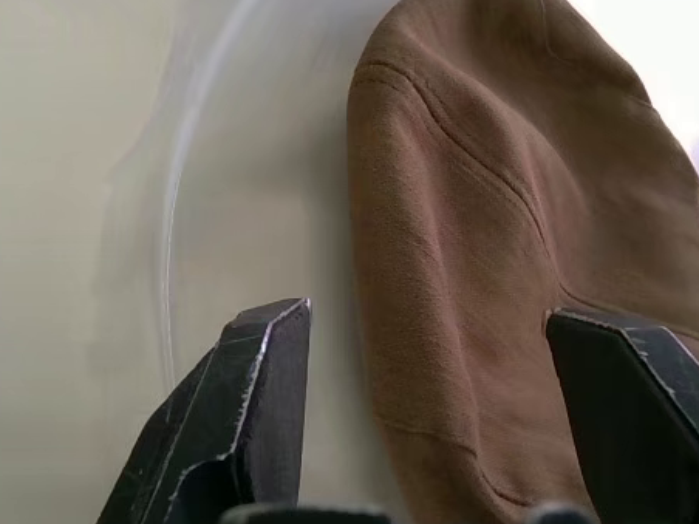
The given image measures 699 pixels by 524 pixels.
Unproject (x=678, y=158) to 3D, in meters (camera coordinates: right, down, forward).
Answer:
(0.133, -0.042, 0.240)

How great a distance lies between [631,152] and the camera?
0.757 ft

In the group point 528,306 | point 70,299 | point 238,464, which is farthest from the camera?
point 528,306

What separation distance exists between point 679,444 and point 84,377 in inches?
4.00

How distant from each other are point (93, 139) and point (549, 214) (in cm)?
14.4

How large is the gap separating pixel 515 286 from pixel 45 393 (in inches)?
4.70

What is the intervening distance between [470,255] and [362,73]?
57mm

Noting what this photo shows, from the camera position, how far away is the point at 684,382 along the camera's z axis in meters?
0.068

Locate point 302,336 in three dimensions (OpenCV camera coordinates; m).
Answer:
(-0.008, 0.013, 0.104)

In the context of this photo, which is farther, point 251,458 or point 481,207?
point 481,207

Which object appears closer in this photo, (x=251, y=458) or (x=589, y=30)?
(x=251, y=458)

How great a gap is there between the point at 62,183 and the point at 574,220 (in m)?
0.168

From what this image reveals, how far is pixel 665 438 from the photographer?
2.57 inches

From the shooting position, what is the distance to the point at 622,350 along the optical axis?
75mm

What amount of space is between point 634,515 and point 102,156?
117 mm

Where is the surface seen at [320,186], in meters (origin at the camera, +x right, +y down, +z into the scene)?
(-0.007, -0.018, 0.147)

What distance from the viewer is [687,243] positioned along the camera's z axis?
0.224 m

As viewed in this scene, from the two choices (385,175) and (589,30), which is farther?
(589,30)

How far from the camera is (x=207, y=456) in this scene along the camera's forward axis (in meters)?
0.062

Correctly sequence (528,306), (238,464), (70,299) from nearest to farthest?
(238,464)
(70,299)
(528,306)

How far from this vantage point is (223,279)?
0.134m

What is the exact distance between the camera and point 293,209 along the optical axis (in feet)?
0.469

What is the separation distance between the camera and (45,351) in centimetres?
11.5
